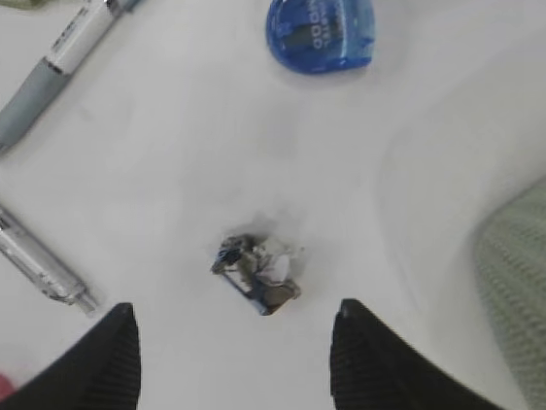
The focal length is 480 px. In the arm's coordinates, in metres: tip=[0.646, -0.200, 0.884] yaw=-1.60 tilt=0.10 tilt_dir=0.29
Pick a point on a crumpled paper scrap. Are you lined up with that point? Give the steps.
Crumpled paper scrap: at (257, 269)
Spot straight below the gripper: (235, 203)
Offset right in the picture ≈ 0.010 m
Offset up in the picture ≈ -0.022 m
Picture right, in the arm's axes = (cos(yaw), sin(yaw)) = (cos(-1.60), sin(-1.60)) = (-0.029, -1.000)
Picture up, in the arm's axes = (-sin(yaw), cos(yaw)) = (1.000, -0.029)
Move = offset right × picture right + offset up × picture up = 0.010 × (-0.029, -1.000) + (-0.022) × (1.000, -0.029) = (-0.022, -0.009) m
Goal = tip + move = (0.646, -0.200) + (-0.022, -0.009) = (0.624, -0.209) m
Length of the move = √((-0.022)² + (-0.009)²) = 0.024 m
Lined up (within 0.02 m)? 0.024 ≥ 0.02, so no
